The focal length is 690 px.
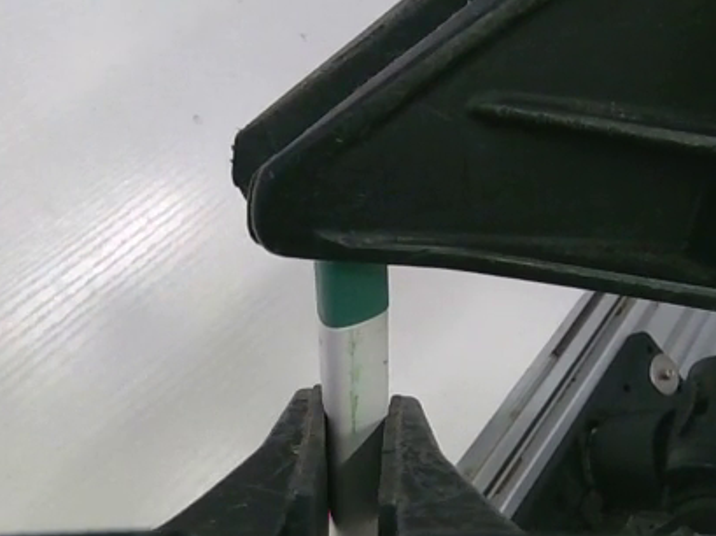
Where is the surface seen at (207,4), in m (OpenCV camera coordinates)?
(-0.082, -0.143, 0.390)

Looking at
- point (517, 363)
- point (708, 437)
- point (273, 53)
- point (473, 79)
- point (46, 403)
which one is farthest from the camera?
point (517, 363)

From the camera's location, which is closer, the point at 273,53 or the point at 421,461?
the point at 421,461

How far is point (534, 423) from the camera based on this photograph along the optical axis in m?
0.43

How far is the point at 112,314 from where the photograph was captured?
0.32 m

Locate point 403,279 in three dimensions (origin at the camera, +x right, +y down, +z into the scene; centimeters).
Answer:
(2.7, 0.7, 40.4)

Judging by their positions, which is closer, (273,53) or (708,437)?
(708,437)

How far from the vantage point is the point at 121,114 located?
350 millimetres

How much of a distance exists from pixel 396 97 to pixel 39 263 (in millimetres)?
264

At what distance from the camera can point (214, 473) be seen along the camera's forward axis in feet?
0.31

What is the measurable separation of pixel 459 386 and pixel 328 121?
326 millimetres

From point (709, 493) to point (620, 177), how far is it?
280mm

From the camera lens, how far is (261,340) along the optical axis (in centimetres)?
35.2

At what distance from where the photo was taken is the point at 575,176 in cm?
10.1

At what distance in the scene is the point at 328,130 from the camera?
9.5 cm

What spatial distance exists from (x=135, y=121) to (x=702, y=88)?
30.3cm

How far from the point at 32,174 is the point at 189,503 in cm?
27.9

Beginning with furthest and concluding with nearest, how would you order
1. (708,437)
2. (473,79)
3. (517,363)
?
(517,363) → (708,437) → (473,79)

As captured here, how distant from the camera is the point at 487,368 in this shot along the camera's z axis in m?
0.42

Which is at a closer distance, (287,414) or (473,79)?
(473,79)

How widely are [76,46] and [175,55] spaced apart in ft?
0.16

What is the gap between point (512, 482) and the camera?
0.09m

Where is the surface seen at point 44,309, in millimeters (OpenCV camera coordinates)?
(-139, 19, 308)
